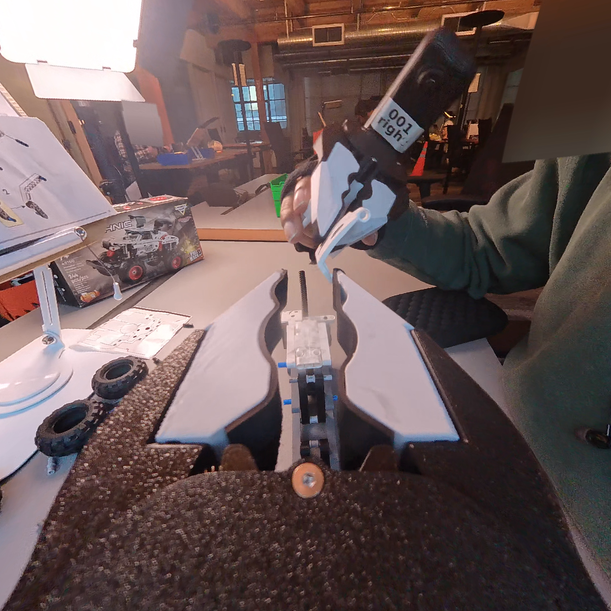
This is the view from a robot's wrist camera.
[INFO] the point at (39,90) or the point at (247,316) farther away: the point at (39,90)
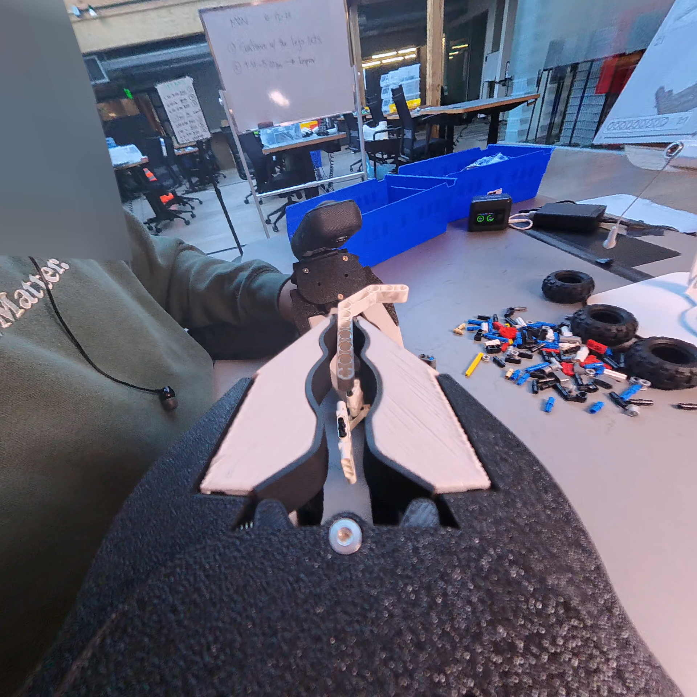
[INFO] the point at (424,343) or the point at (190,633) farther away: the point at (424,343)
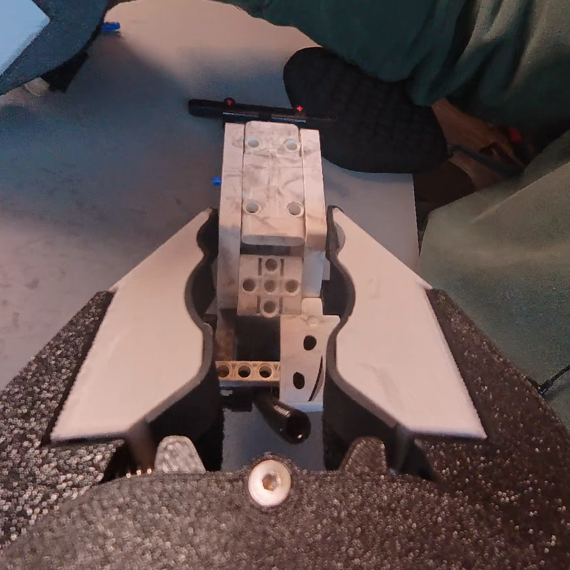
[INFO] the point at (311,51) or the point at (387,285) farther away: the point at (311,51)
